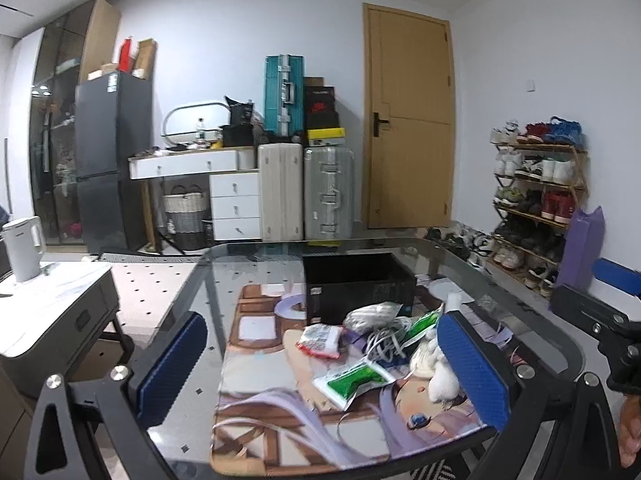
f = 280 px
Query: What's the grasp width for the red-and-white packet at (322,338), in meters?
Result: 0.051 meters.
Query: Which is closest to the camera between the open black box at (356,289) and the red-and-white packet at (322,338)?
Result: The red-and-white packet.
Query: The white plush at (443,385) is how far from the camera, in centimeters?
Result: 24.6 centimeters.
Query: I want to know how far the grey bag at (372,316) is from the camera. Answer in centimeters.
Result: 30.7 centimeters.
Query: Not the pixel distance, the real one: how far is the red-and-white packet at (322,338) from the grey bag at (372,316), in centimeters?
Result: 7.5 centimeters.
